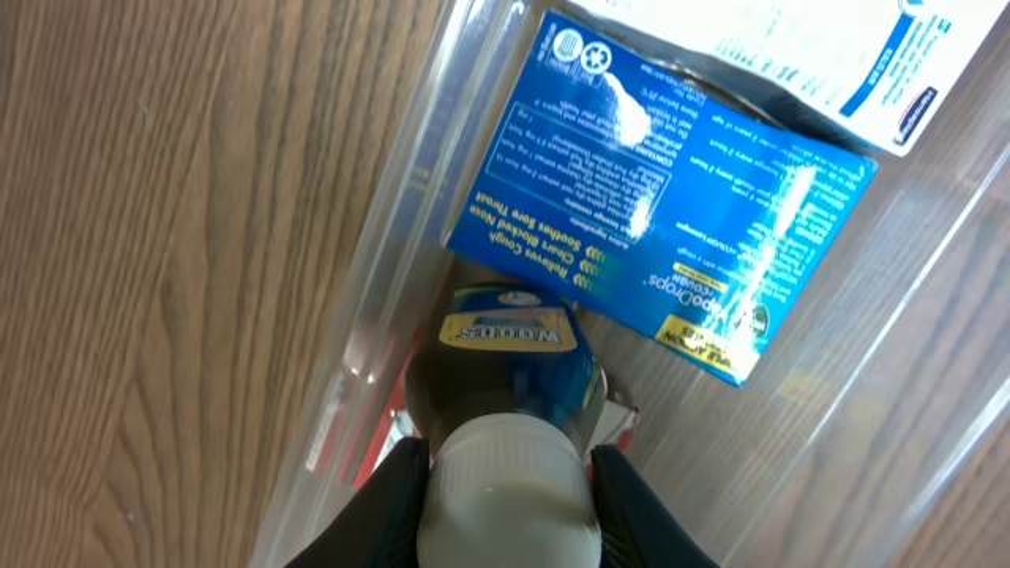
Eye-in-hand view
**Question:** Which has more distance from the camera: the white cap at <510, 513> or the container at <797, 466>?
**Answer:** The container

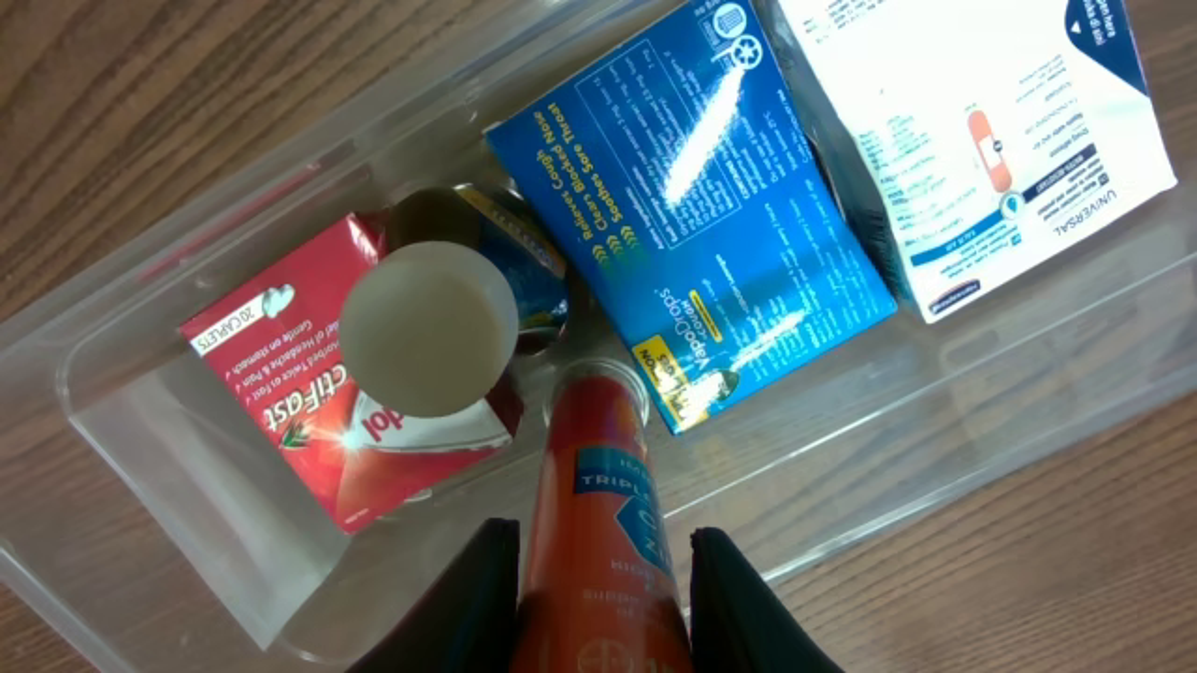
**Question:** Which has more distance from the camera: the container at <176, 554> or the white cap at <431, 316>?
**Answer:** The container

